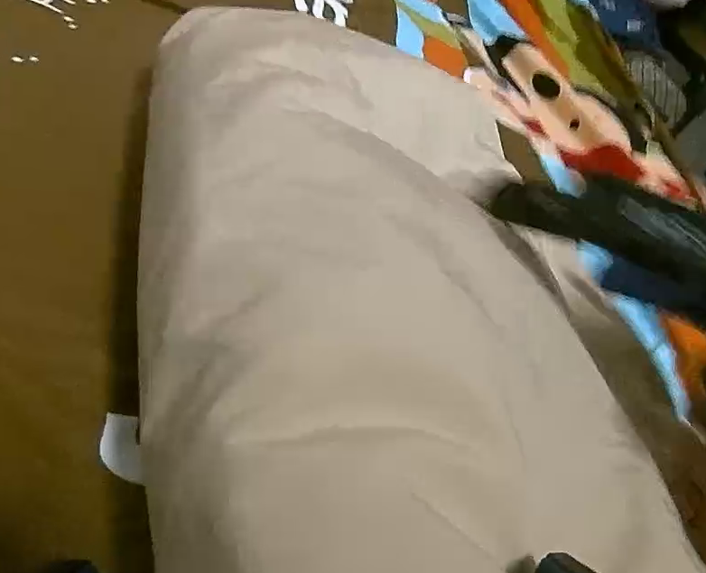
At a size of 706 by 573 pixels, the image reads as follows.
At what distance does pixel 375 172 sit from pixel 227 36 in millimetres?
95

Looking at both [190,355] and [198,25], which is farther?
[198,25]

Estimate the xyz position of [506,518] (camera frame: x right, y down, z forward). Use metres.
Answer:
(0.035, 0.051, 0.141)

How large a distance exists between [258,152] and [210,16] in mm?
104

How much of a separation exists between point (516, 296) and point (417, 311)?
0.045 m

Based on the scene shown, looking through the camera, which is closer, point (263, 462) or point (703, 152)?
point (263, 462)

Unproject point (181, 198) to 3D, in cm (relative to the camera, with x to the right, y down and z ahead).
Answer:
(-4.9, -2.7, 18.9)

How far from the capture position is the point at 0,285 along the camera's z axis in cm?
18.3

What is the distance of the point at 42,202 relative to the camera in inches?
8.46

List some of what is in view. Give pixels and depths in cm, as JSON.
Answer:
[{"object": "beige garment", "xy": [356, 357], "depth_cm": 15.3}]

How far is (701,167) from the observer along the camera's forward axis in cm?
111.8

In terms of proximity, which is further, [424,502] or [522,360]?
[522,360]

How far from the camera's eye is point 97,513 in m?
0.152

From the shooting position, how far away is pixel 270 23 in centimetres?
26.0

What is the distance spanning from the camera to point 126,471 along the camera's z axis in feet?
0.542

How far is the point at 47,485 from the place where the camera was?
0.149 meters

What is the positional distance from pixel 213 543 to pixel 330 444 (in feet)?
0.105

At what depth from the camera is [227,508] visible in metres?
0.126
